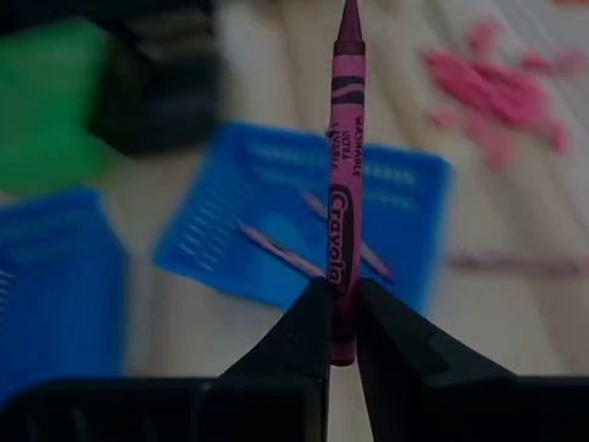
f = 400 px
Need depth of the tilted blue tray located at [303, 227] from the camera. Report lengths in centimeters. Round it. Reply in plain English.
From where the picture was taken, the tilted blue tray located at [303, 227] is about 29 cm away.
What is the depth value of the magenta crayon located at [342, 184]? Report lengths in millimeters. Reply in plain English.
The magenta crayon located at [342, 184] appears at a camera distance of 94 mm.
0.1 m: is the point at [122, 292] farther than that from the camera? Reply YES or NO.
YES
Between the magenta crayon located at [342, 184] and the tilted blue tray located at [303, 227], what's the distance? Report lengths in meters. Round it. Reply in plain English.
Straight-line distance, the magenta crayon located at [342, 184] to the tilted blue tray located at [303, 227]: 0.20 m.
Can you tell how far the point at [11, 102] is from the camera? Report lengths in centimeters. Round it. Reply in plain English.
The point at [11, 102] appears at a camera distance of 39 cm.
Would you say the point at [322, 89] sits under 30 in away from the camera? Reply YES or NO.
YES
